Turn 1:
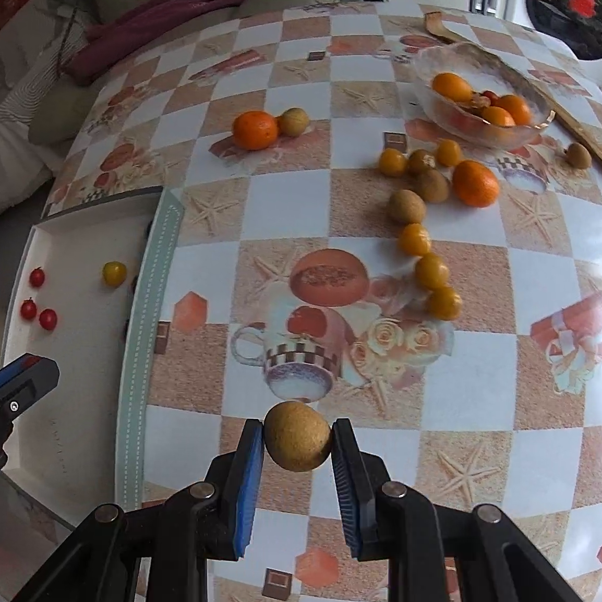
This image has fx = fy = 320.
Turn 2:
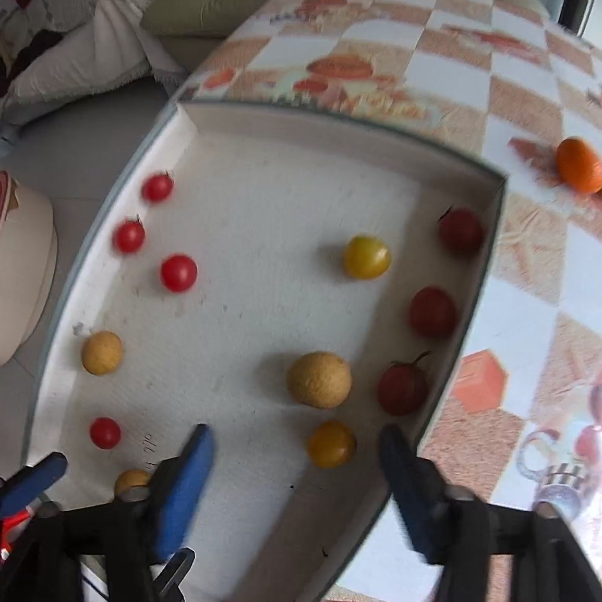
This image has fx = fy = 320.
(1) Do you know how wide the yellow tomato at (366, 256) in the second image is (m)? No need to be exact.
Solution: The yellow tomato at (366, 256) in the second image: about 0.02 m.
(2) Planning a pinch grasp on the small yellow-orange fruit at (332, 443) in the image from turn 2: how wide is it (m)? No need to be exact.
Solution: Somewhere near 0.02 m.
